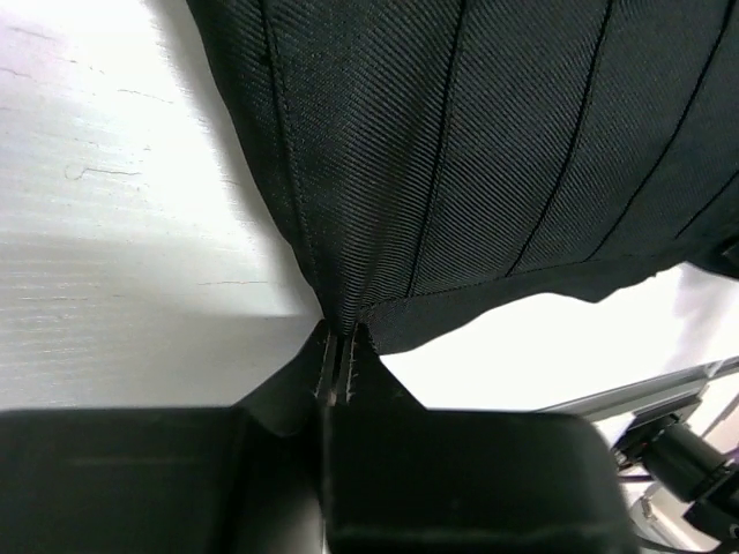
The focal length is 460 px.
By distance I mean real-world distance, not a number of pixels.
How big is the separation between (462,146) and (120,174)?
82 mm

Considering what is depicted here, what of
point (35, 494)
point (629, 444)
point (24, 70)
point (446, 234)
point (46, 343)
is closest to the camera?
point (35, 494)

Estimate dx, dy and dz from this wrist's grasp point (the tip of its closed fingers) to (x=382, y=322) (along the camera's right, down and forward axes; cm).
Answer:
(1.3, -0.3, 0.6)

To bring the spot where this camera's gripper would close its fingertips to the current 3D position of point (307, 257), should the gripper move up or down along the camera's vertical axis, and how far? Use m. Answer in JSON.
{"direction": "up", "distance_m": 0.023}

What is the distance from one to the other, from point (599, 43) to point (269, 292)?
0.362 feet

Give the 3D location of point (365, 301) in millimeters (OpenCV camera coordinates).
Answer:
(1, 6, 141)

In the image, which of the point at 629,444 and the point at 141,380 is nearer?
the point at 141,380

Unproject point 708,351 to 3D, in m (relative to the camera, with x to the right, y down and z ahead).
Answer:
(0.336, 0.068, 0.433)

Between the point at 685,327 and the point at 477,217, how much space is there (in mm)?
311

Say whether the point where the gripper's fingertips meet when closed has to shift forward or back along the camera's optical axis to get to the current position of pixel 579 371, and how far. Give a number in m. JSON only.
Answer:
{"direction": "forward", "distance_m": 0.139}

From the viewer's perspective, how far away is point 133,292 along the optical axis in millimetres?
108

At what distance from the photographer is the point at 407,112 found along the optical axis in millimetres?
109

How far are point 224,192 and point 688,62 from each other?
138 millimetres

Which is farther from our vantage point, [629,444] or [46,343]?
[629,444]

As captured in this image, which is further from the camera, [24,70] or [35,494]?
[24,70]

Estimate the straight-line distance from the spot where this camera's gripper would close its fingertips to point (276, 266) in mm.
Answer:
37

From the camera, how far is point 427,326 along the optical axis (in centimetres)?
17.2

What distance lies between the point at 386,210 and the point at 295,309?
41 mm

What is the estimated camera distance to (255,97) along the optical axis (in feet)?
0.30

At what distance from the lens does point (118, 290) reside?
0.348 ft

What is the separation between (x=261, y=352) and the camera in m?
0.14

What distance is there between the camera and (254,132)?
0.320 feet

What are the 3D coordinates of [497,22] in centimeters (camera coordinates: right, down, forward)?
(3.1, -6.0, 10.3)

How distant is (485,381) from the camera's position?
228mm

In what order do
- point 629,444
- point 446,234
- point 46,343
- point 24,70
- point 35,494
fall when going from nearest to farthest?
point 35,494, point 24,70, point 46,343, point 446,234, point 629,444

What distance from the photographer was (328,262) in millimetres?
124

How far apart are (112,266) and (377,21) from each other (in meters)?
0.08
